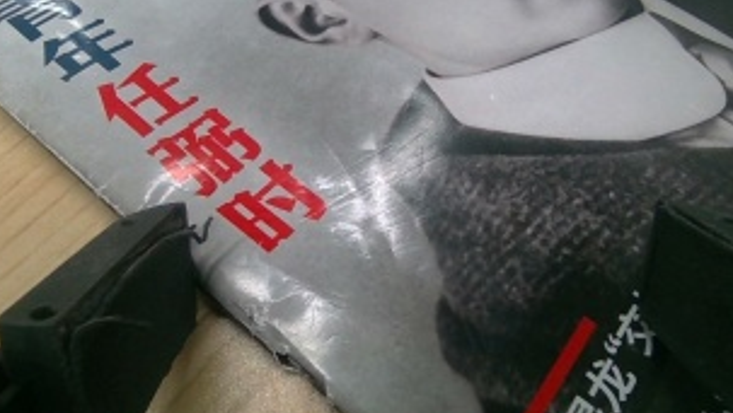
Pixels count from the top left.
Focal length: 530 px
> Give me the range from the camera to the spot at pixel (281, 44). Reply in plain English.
In this image, the depth of the spot at pixel (281, 44) is roughly 4.8 inches.
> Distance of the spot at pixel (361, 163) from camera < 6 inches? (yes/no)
yes
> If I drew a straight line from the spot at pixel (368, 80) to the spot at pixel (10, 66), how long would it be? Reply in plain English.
The distance of the spot at pixel (368, 80) from the spot at pixel (10, 66) is about 3.1 inches.
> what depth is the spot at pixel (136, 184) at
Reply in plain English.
The spot at pixel (136, 184) has a depth from the camera of 4.1 inches.
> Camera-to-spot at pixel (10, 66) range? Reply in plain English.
The camera sees the spot at pixel (10, 66) at a depth of 4.5 inches.
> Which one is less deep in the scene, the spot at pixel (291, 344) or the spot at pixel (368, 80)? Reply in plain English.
In the comparison between the spot at pixel (291, 344) and the spot at pixel (368, 80), the closer to the camera is the spot at pixel (291, 344).
